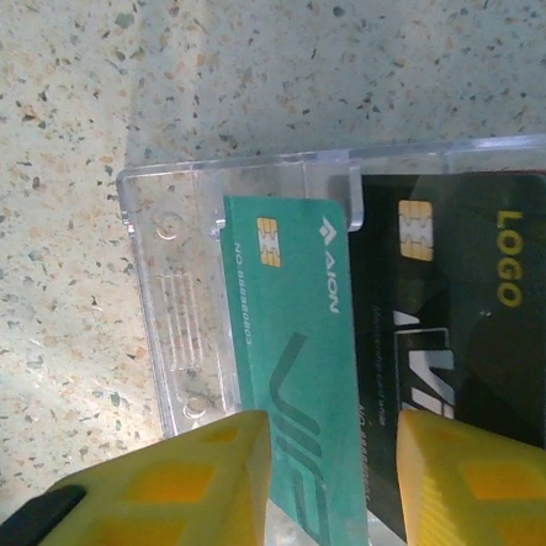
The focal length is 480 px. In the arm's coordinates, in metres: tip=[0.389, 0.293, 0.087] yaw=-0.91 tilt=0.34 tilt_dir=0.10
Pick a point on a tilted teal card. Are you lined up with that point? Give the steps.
Tilted teal card: pixel (290, 325)
Where the gripper would land: (326, 413)
Offset right in the picture: about -0.006 m
Offset up in the picture: about 0.016 m
Picture right, in the arm's axes = (cos(yaw), sin(yaw)) = (cos(-0.91), sin(-0.91)) = (0.614, -0.790)
Picture up, in the arm's axes = (-sin(yaw), cos(yaw)) = (0.790, 0.614)
Move = offset right * picture right + offset up * picture up = -0.006 * (0.614, -0.790) + 0.016 * (0.790, 0.614) = (0.009, 0.015) m
Target = tip + move = (0.389, 0.293) + (0.009, 0.015) = (0.398, 0.308) m
Length of the move = sqrt(0.009^2 + 0.015^2) = 0.017 m
Lined up (within 0.02 m)? 0.017 < 0.02, so yes
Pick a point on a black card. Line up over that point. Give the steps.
Black card: pixel (461, 312)
Where the gripper would land: (326, 413)
Offset right in the picture: about 0.022 m
Offset up in the picture: about 0.025 m
Picture right, in the arm's axes = (cos(yaw), sin(yaw)) = (cos(-0.91), sin(-0.91)) = (0.614, -0.790)
Picture up, in the arm's axes = (-sin(yaw), cos(yaw)) = (0.790, 0.614)
Move = offset right * picture right + offset up * picture up = 0.022 * (0.614, -0.790) + 0.025 * (0.790, 0.614) = (0.033, -0.002) m
Target = tip + move = (0.389, 0.293) + (0.033, -0.002) = (0.422, 0.291) m
Length of the move = sqrt(0.033^2 + (-0.002)^2) = 0.033 m
Lined up before moving (within 0.02 m)? 0.033 >= 0.02, so no
